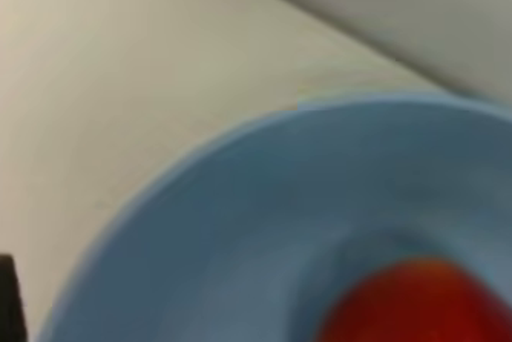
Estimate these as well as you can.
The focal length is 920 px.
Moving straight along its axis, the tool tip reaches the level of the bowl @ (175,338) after 6.2 inches.
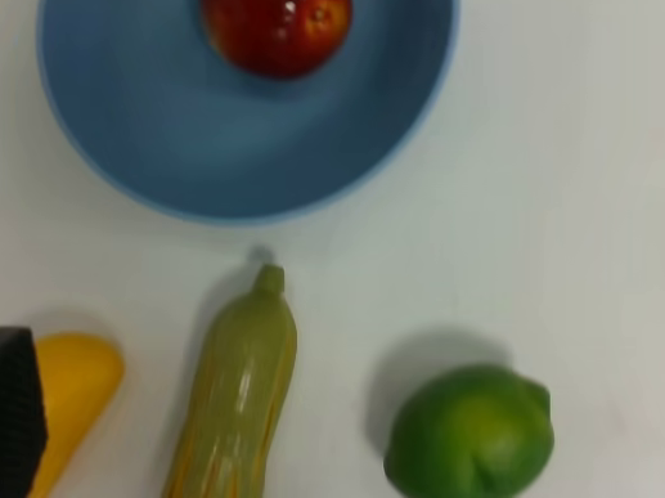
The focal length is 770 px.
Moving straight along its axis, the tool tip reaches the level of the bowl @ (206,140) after 12.3 inches.
